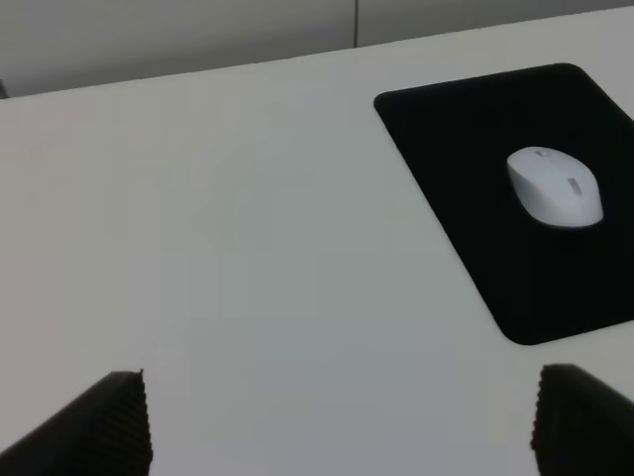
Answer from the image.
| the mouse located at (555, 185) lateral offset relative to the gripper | 19.0 cm right |
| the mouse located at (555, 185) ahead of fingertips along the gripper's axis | 37.2 cm |
